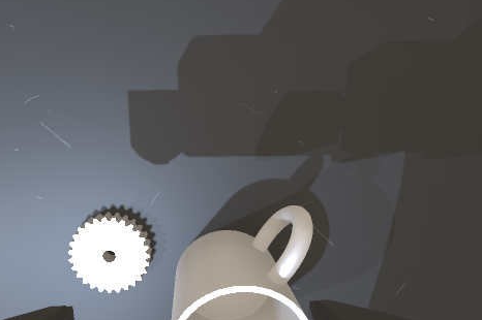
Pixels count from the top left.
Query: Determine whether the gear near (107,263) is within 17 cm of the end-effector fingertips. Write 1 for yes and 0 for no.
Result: 1
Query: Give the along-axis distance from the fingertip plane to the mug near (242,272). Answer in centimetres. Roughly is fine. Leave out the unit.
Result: 4
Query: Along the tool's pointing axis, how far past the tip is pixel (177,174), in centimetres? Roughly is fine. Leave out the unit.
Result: 10
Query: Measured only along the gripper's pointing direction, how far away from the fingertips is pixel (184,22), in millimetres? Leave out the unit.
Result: 102
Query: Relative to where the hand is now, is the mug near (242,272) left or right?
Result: right
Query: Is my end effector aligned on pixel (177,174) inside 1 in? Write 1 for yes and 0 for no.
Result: 0
